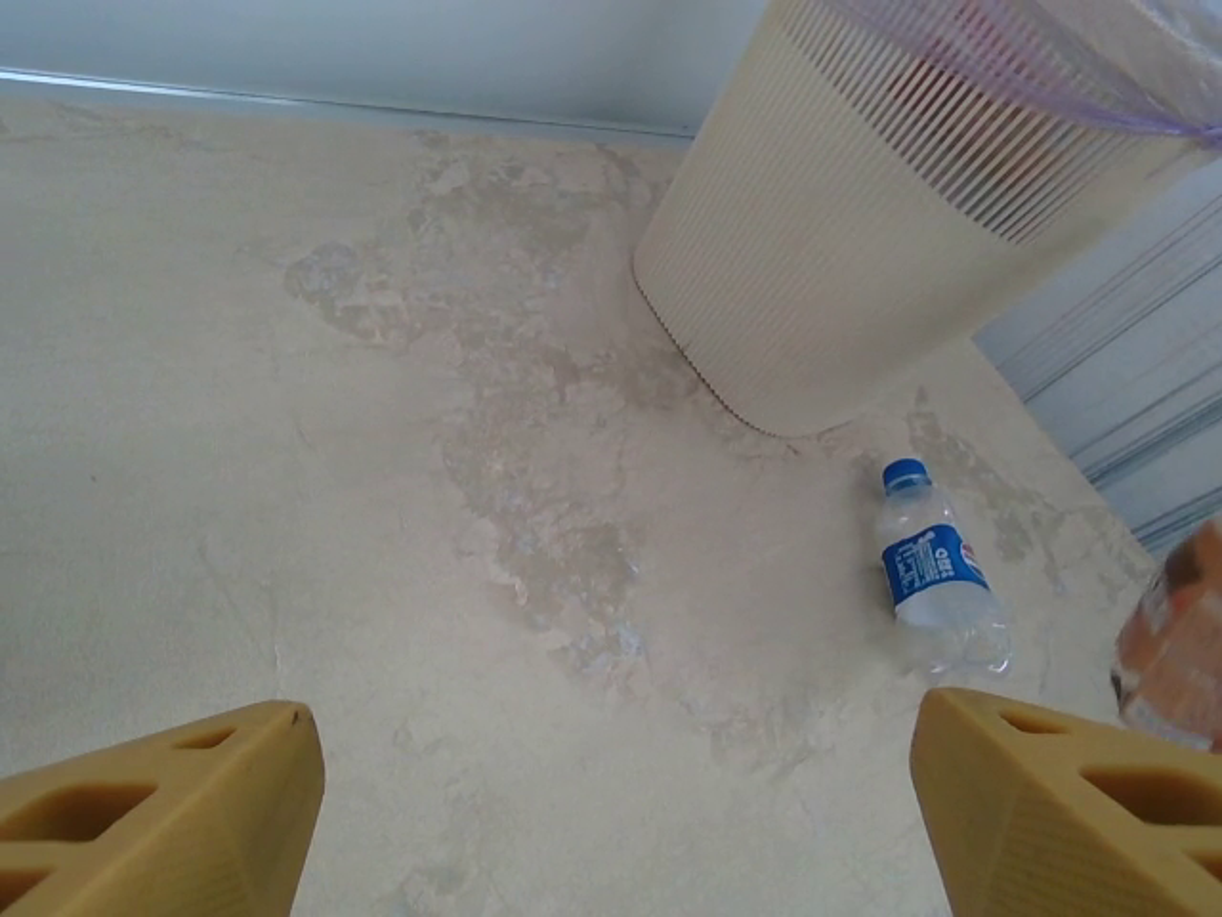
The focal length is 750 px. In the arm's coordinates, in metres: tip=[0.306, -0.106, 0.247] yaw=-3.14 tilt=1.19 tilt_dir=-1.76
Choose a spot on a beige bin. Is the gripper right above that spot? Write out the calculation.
Beige bin: pixel (860, 249)
Spot straight below the gripper: below the image
Error right in the image ≈ 0.188 m
Error up in the image ≈ 0.315 m
Image right, in the arm's axes = (cos(yaw), sin(yaw)) = (cos(-3.14), sin(-3.14)) = (-1.000, -0.002)
Image up, in the arm's axes = (-sin(yaw), cos(yaw)) = (0.002, -1.000)
Move = error right × image right + error up × image up = 0.188 × (-1.000, -0.002) + 0.315 × (0.002, -1.000) = (-0.187, -0.315) m
New position = tip + move = (0.306, -0.106) + (-0.187, -0.315) = (0.119, -0.421) m
Length of the move = √((-0.187)² + (-0.315)²) = 0.366 m
Lined up (within 0.02 m)? 0.366 ≥ 0.02, so no
